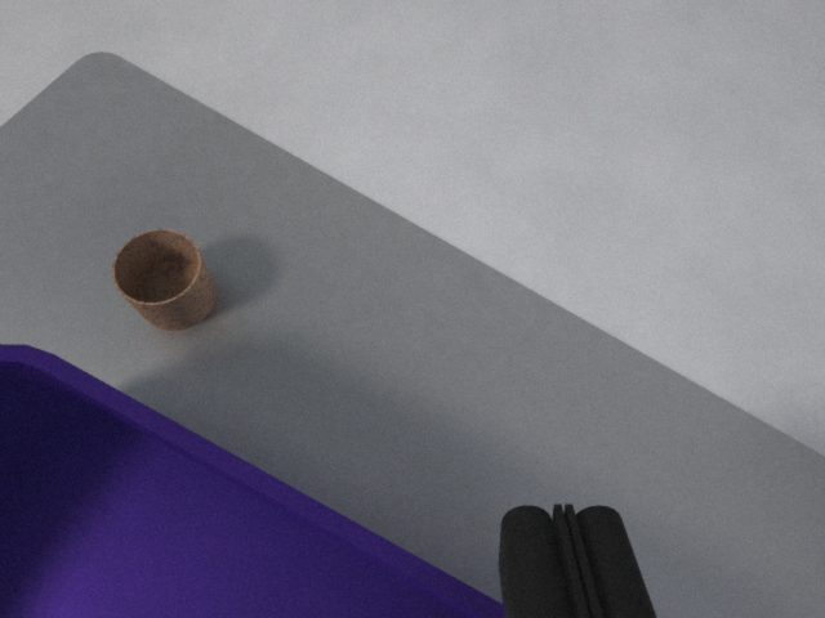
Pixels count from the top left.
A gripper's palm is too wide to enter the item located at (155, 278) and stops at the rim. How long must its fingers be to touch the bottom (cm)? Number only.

2.6

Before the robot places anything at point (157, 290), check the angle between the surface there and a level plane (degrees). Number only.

0

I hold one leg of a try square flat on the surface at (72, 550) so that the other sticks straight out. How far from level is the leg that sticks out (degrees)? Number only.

90

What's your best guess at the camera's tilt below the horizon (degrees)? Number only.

66

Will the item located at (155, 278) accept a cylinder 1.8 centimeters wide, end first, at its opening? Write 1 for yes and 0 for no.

1

